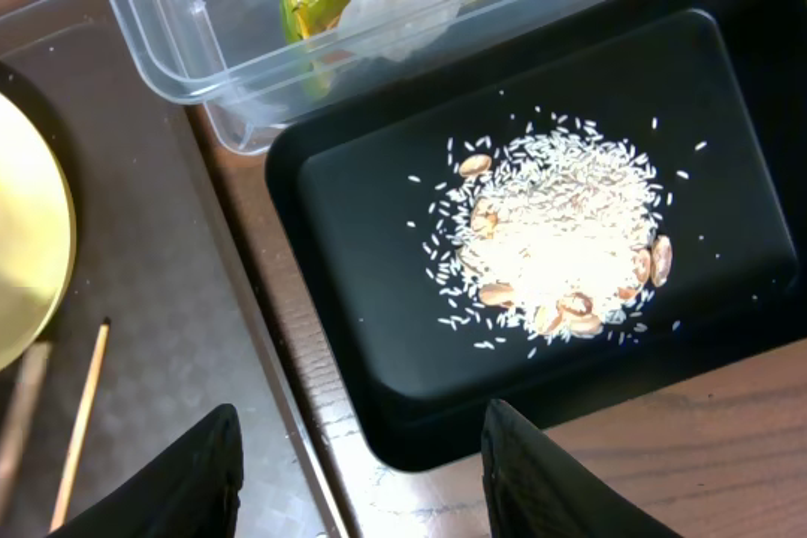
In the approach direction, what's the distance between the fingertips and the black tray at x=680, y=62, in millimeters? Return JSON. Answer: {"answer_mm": 220}
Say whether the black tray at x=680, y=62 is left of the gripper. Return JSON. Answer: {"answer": false}
